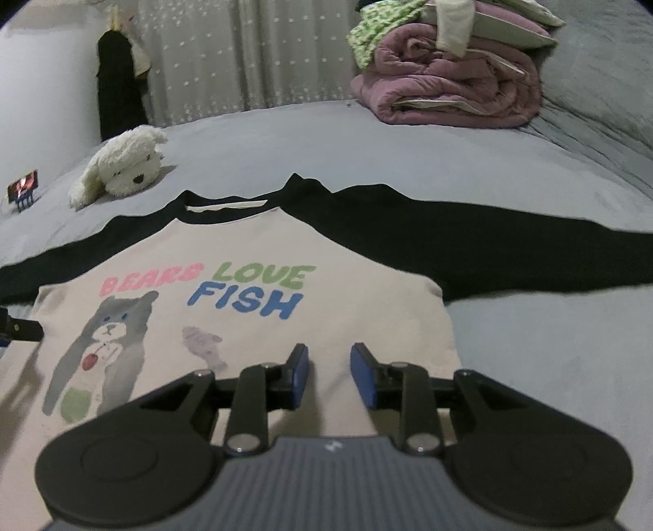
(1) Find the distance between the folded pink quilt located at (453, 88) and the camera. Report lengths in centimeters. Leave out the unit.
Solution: 65.0
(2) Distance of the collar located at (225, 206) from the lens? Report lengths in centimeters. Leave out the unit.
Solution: 32.8
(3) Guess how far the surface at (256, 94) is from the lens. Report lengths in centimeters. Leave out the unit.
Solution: 192.5
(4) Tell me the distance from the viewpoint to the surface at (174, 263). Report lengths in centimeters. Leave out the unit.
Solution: 24.9
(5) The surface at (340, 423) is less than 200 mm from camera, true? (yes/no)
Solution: yes
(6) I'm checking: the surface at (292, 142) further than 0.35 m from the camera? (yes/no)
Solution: yes
